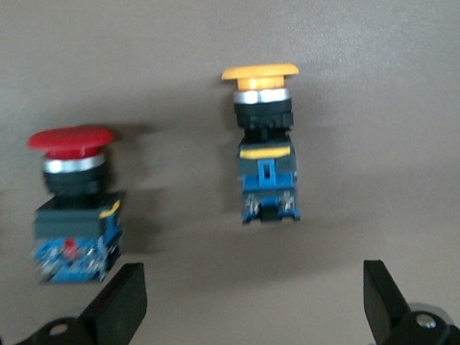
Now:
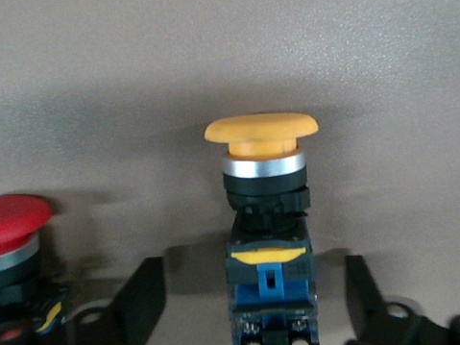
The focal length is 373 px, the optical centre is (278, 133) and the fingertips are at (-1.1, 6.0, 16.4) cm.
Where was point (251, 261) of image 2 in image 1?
[254, 157]
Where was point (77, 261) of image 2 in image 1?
[129, 176]
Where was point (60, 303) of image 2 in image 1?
[119, 201]
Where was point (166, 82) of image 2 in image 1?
[192, 44]
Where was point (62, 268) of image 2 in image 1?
[119, 180]
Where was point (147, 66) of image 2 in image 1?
[178, 33]
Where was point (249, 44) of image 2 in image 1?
[251, 17]
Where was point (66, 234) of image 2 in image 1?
[121, 157]
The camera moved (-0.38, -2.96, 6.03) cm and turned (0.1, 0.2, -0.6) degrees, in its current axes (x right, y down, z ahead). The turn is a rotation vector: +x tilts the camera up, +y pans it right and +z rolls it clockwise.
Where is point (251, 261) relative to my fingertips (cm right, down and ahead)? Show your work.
In image 1: (254, 157)
Lens distortion: small
Without the rotation = (254, 157) rotated by (-0.1, -0.2, 0.6) degrees = (252, 157)
Disparity in y = 157 − 261 = -104 px
Pixels from centre = 157 − 133 = 24 px
Depth = (focal length × move down − pixels from centre × move ahead) ÷ disparity = (373 × (-2.96) − 24 × 6.03) ÷ (-104) = (-1104.08 − 144.72) ÷ (-104) = -1248.8 ÷ (-104) = 12.0 cm
Right of the camera = (x − centre x) × depth ÷ focal length = (251 − 278) × 12.0 ÷ 373 = -0.9 cm
Down from the camera = (y − centre y) × depth ÷ focal length = (261 − 133) × 12.0 ÷ 373 = 4.1 cm
From the fingertips = (right, down, depth) − fingertips = (-0.9, 4.1, 12.0) − (-1.1, 6.0, 16.4) = (0.2, -1.9, -4.4) cm
Between the fingers? no
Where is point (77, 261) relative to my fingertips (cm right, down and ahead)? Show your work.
In image 1: (129, 176)
Lens distortion: small
Without the rotation = (129, 176) rotated by (-0.1, -0.2, 0.6) degrees = (127, 175)
Disparity in y = 175 − 261 = -86 px
Pixels from centre = 175 − 133 = 42 px
Depth = (focal length × move down − pixels from centre × move ahead) ÷ disparity = (373 × (-2.96) − 42 × 6.03) ÷ (-86) = (-1104.08 − 253.26) ÷ (-86) = -1357.34 ÷ (-86) = 15.8 cm
Right of the camera ≈ -8.7 cm
Down from the camera ≈ 5.5 cm
From the fingertips = (right, down, depth) − fingertips = (-8.7, 5.5, 15.8) − (-1.1, 6.0, 16.4) = (-7.6, -0.5, -0.6) cm
Between the fingers? no
